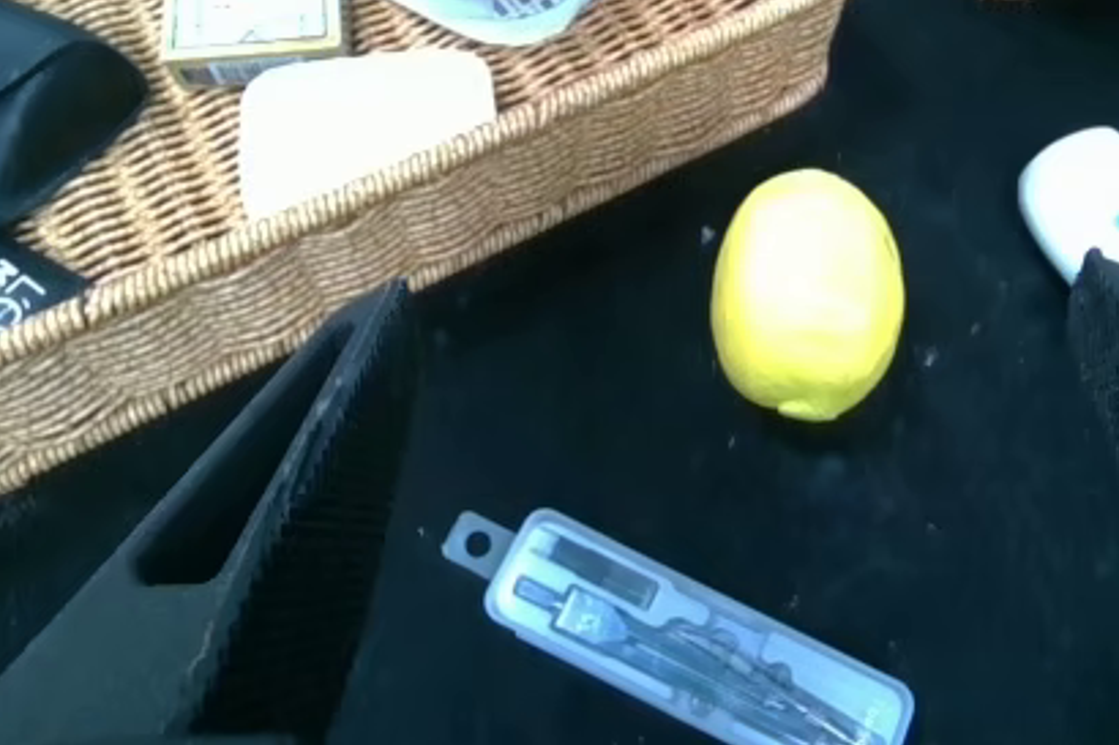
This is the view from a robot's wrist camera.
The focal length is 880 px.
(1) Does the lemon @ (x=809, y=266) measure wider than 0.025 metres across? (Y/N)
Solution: Y.
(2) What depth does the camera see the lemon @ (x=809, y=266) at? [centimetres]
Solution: 26.1 centimetres or so.
